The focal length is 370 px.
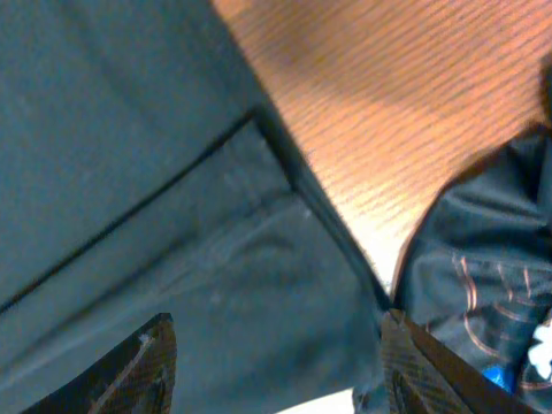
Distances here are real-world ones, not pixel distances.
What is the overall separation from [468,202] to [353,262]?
0.215ft

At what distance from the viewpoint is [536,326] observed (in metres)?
0.195

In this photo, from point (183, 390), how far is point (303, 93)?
19.3cm

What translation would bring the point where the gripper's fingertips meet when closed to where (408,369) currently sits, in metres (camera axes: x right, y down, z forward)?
(0.028, -0.001, -0.018)

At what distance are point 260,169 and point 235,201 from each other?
0.075ft

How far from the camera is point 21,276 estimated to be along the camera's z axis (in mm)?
231

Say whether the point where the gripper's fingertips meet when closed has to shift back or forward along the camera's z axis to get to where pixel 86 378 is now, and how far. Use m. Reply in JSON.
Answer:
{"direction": "back", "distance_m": 0.033}

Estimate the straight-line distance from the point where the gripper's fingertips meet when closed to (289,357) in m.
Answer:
0.138

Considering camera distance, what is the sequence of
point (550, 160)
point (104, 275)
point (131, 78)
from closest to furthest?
1. point (550, 160)
2. point (131, 78)
3. point (104, 275)

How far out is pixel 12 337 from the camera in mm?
241

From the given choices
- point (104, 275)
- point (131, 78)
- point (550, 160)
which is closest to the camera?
point (550, 160)

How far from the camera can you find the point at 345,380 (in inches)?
8.67

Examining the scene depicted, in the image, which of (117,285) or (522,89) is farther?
(117,285)

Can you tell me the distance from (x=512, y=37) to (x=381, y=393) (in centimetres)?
19.6

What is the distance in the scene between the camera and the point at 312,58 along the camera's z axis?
0.612 ft

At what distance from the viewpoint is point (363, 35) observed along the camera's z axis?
18.2 centimetres

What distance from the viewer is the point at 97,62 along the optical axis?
19.9 centimetres

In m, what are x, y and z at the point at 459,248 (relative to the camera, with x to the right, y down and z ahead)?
(0.092, 0.021, 0.186)

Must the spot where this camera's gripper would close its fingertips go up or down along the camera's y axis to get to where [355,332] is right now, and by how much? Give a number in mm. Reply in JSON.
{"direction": "down", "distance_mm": 38}

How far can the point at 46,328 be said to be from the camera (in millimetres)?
236

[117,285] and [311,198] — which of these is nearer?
[311,198]

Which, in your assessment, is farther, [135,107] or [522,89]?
[135,107]

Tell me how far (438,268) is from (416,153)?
60 millimetres

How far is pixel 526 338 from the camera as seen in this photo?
0.649 ft

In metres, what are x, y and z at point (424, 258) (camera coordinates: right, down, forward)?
(0.076, 0.026, 0.191)

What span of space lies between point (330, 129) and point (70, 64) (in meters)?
0.145

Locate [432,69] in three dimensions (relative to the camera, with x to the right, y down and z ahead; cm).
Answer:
(7.7, -6.7, 18.2)
